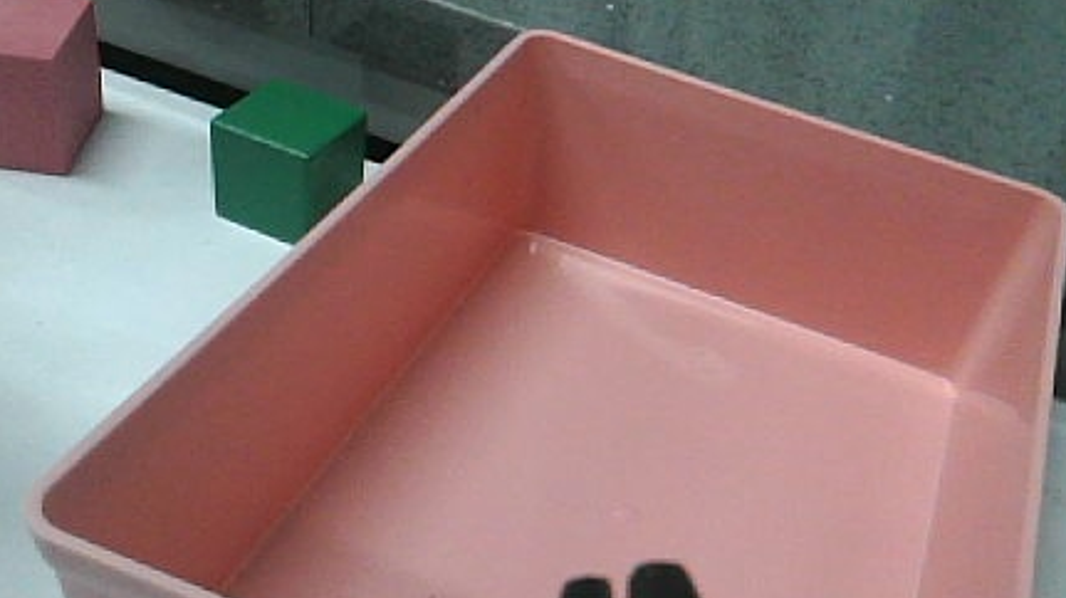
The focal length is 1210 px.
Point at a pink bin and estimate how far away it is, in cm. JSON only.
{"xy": [644, 312], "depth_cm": 54.8}
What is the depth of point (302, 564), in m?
0.408
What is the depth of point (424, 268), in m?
0.477
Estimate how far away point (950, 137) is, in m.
0.537
